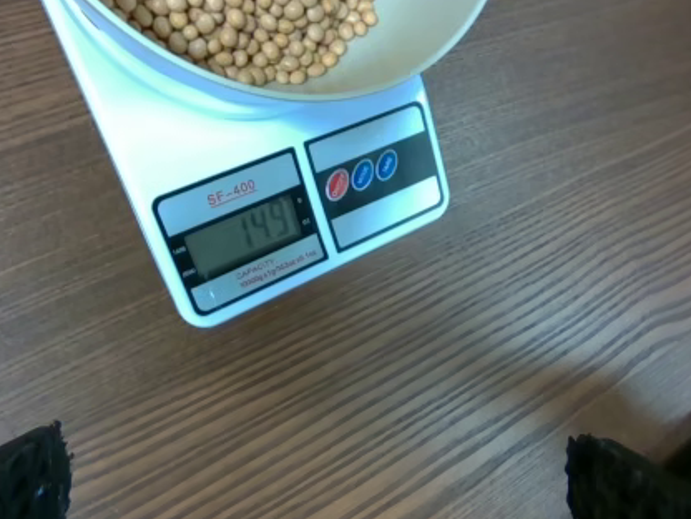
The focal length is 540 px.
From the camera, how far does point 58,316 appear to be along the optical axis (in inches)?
8.85

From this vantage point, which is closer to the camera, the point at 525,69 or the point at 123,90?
the point at 123,90

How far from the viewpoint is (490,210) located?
32.3 centimetres

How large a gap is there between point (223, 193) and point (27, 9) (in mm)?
107

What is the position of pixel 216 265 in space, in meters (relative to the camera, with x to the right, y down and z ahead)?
(-0.057, 0.003, 0.236)

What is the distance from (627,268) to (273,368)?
0.852ft

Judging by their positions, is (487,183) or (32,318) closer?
(32,318)

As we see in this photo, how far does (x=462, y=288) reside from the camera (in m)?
0.316

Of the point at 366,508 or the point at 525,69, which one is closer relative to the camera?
the point at 366,508

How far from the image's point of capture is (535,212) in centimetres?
33.8

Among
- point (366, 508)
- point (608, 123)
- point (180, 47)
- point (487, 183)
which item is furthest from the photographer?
point (608, 123)

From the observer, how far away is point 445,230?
30.9cm

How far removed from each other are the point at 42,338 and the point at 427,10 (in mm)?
204

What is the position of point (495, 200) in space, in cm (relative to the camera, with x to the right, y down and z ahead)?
(8.9, -3.5, 32.4)

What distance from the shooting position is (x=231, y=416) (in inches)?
10.22

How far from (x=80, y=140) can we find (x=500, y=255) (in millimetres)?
234

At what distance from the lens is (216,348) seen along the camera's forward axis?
255 mm

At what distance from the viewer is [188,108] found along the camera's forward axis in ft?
0.723

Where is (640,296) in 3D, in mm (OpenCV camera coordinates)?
(208, 27, 384)

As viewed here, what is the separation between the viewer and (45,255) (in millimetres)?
222

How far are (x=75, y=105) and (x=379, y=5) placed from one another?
0.442 ft

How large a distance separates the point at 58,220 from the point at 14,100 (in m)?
0.050

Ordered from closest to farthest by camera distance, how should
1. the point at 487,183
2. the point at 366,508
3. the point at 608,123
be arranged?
the point at 366,508, the point at 487,183, the point at 608,123
